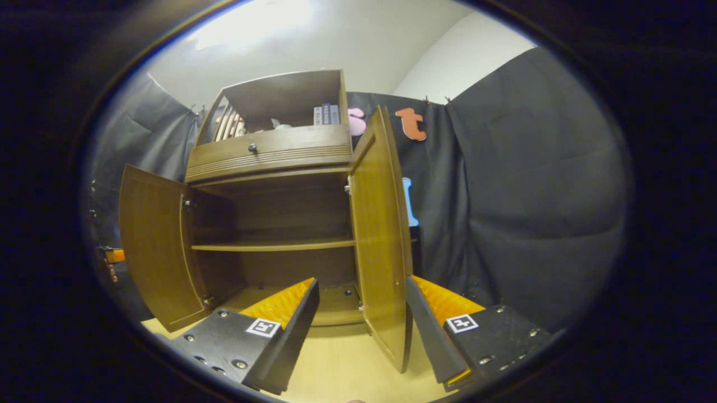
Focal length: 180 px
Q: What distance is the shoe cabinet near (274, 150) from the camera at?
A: approx. 46.1 centimeters
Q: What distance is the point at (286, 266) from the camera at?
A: approx. 77.9 centimeters
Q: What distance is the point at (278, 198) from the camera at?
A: approx. 78.6 centimeters
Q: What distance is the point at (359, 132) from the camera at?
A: approx. 98.9 centimeters
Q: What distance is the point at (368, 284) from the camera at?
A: approx. 38.1 centimeters
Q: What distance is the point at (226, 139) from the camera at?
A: approx. 43.8 centimeters
